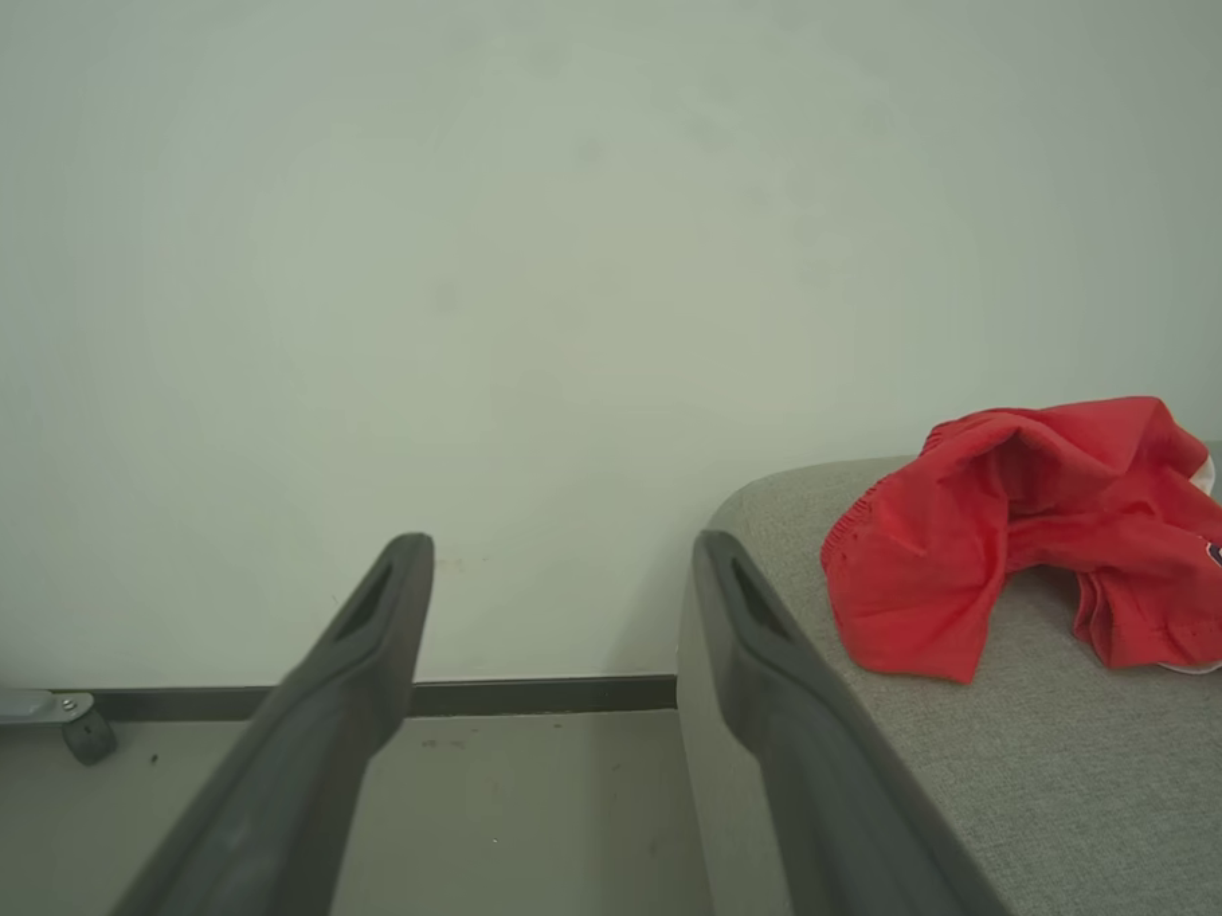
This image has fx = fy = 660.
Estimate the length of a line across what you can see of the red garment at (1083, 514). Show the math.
True span ≈ 11.5 cm
Edge pixels: (1082, 404), (1085, 640)
Apparent span = √((1085 - 1082)² + (640 - 404)²) = 236 px
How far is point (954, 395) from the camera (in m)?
0.563
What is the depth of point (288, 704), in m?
0.078
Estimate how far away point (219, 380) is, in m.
0.581
